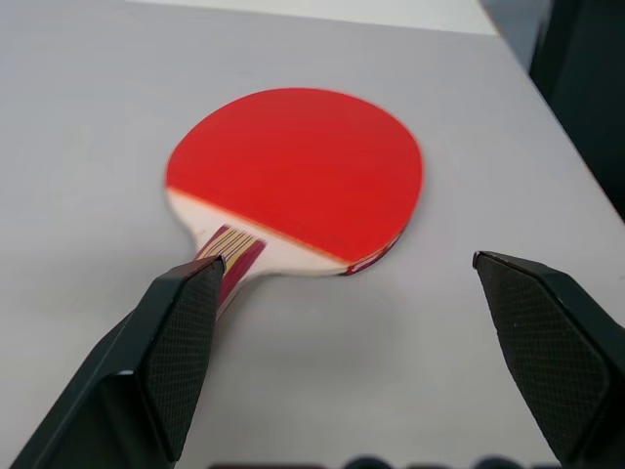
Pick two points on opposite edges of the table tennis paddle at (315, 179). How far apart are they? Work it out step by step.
Physical size ≈ 15.6 cm
Opposite edges: (182, 221), (418, 147)
Size in the image = sqrt((418 - 182)^2 + (221 - 147)^2) = 247 px
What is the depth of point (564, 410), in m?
0.07
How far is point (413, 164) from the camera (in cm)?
24.2
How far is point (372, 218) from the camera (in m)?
0.21
